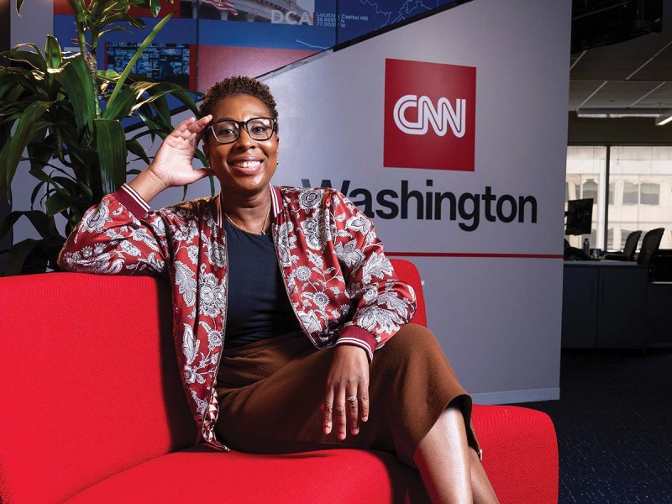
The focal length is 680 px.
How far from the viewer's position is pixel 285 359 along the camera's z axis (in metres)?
1.76

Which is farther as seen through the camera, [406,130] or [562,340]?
[562,340]

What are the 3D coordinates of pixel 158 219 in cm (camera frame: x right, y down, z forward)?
(-48, -9, 183)

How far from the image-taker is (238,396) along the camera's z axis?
68.1 inches

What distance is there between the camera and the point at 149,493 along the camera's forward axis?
1354 mm

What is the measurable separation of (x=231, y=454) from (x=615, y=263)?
18.6ft

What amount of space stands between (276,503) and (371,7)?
344 centimetres

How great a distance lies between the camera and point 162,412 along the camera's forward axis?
1713mm

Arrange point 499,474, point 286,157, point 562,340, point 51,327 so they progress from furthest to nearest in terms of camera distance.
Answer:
1. point 562,340
2. point 286,157
3. point 499,474
4. point 51,327

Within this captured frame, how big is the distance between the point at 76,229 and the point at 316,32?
2645mm

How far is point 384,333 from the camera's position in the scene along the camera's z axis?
5.23 feet

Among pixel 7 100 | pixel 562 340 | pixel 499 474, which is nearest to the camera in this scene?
pixel 499 474

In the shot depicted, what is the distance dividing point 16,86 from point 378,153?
2360 millimetres

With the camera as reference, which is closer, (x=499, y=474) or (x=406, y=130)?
(x=499, y=474)

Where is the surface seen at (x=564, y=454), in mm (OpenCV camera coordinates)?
(1121, 997, 3334)

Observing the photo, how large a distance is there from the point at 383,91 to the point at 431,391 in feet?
9.81

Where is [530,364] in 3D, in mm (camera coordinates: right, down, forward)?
(1305, 752, 4551)

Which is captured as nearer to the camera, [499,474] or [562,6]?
[499,474]

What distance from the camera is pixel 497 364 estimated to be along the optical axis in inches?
175

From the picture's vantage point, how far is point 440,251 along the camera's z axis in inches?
169

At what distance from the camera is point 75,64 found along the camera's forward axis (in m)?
2.05

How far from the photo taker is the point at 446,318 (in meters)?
4.32

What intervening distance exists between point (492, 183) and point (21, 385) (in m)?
3.53
